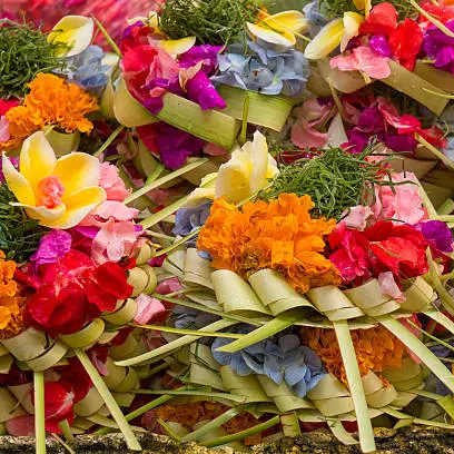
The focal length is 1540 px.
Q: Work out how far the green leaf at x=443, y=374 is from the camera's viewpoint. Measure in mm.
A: Roughly 744 millimetres.
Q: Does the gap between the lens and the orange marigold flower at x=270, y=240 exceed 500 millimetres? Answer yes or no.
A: yes
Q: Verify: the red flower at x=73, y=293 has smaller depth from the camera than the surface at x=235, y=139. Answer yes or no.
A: yes
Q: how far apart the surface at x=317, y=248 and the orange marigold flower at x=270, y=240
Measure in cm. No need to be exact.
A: About 2 centimetres apart.
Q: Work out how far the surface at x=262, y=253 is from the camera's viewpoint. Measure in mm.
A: It's about 747 millimetres away.
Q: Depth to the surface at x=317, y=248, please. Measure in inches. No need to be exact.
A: Roughly 29 inches from the viewpoint.
